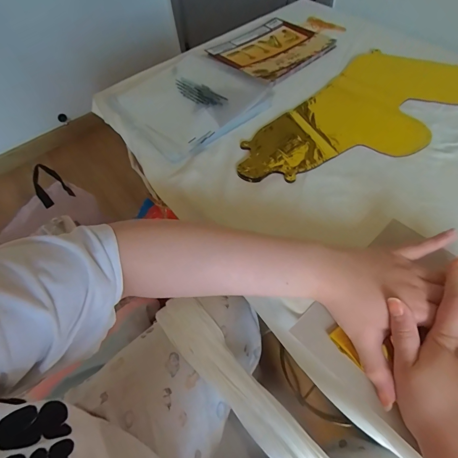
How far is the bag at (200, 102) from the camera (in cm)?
54.1
